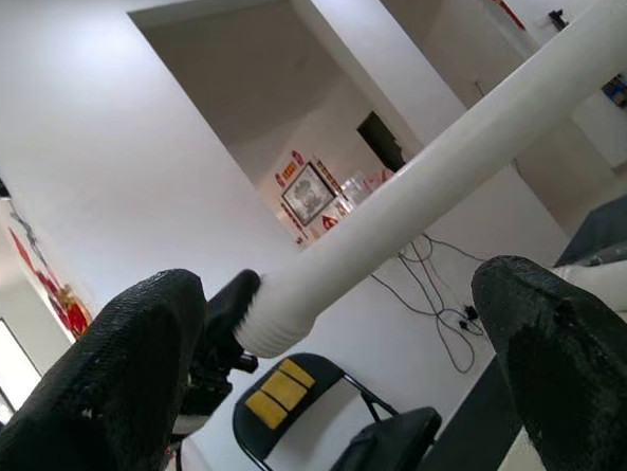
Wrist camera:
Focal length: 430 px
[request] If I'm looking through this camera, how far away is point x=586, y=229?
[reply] Estimated at 71.8 centimeters.
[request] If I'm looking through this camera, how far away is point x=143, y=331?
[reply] Estimated at 7.2 centimeters.
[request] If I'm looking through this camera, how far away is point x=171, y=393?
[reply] Estimated at 8.0 centimeters.
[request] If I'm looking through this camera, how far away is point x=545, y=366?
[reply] Estimated at 7.4 centimeters.
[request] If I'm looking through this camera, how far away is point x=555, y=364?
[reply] Estimated at 7.1 centimeters.
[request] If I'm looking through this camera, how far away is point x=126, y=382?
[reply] Estimated at 6.5 centimeters.
